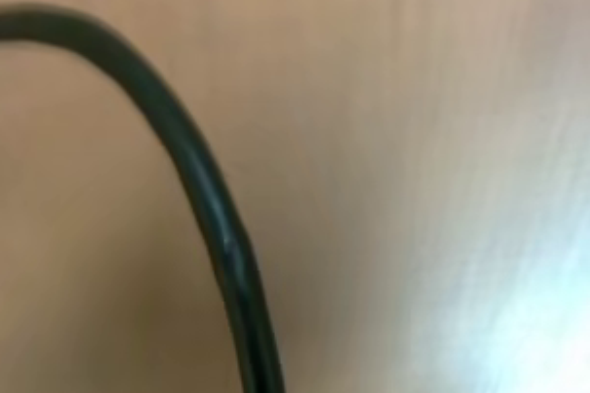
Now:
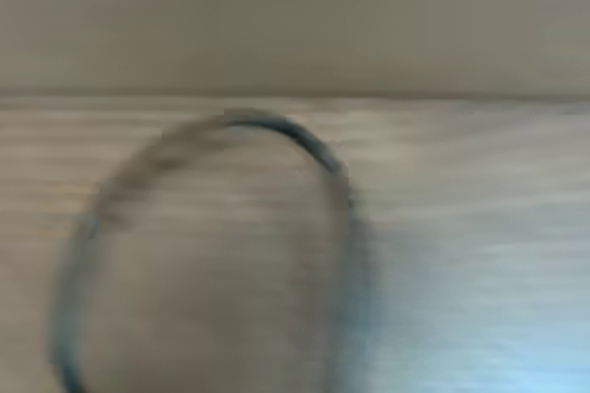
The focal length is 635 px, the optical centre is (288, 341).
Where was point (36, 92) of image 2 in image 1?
out of view
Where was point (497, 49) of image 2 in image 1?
out of view
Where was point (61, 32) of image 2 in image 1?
out of view
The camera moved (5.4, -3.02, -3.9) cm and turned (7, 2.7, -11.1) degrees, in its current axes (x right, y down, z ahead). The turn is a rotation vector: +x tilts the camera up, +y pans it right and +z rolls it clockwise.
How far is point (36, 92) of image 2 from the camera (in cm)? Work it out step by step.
Match in image 1: out of view, so can't triangulate
Depth ≈ 23.5 cm
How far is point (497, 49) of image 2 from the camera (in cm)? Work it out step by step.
Match in image 1: out of view, so can't triangulate
Depth ≈ 19.5 cm
